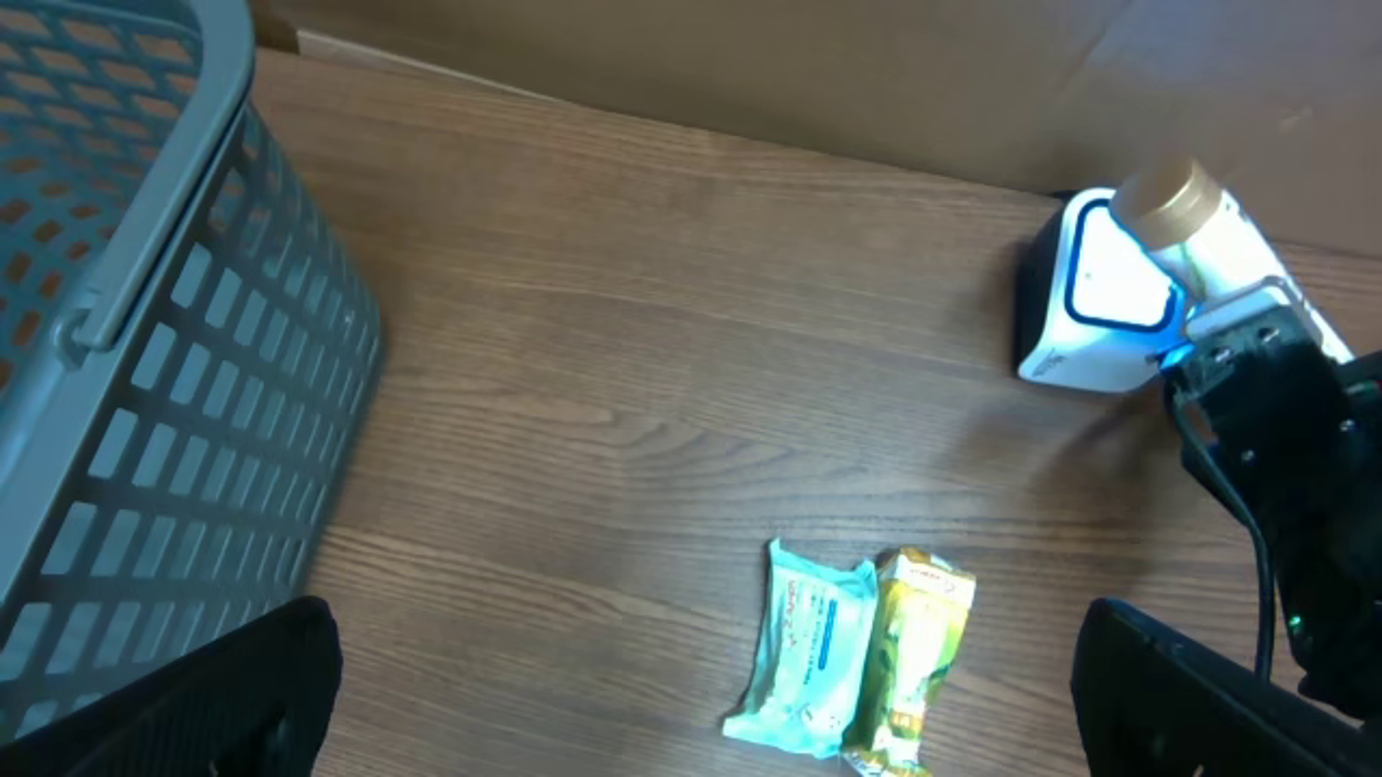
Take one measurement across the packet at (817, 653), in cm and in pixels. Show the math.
Actual size ≈ 6.6 cm
Edge pixels: (760, 639), (863, 665)
Apparent size = √((863 - 760)² + (665 - 639)²) = 106 px
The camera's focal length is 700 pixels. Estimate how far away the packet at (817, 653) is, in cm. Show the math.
Distance = focal length · actual size / apparent size = 700 · 6.6 / 106 = 43.6 cm
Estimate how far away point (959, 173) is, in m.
0.58
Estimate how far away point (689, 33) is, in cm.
52.2
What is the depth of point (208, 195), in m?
0.27
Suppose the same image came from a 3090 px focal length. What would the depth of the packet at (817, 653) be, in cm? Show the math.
Distance = focal length · actual size / apparent size = 3090 · 6.6 / 106 = 192.4 cm
